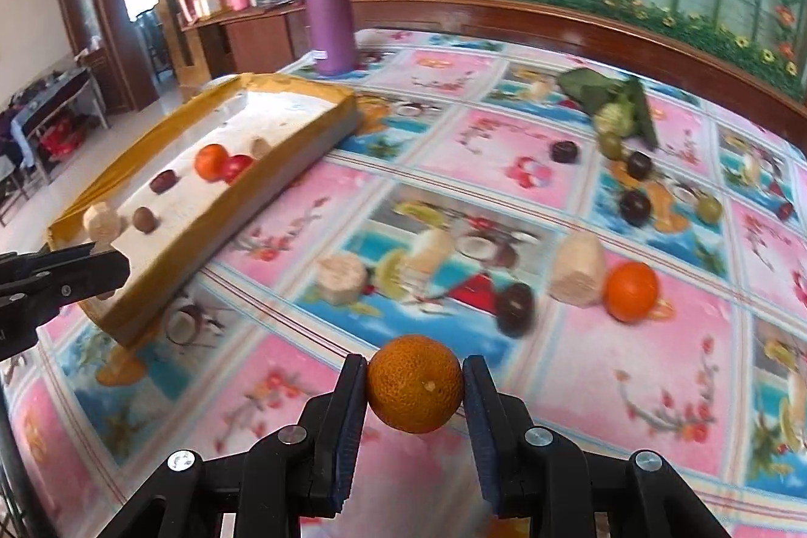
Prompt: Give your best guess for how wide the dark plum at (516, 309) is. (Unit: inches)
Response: 0.8

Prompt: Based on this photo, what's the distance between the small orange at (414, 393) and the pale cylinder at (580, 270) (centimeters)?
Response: 12.3

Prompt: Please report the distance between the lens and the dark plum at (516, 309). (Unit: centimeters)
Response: 18.2

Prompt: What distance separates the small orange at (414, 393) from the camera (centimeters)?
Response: 10.6

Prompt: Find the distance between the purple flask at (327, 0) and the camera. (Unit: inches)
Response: 15.2

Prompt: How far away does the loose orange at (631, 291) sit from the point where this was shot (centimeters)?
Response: 17.6

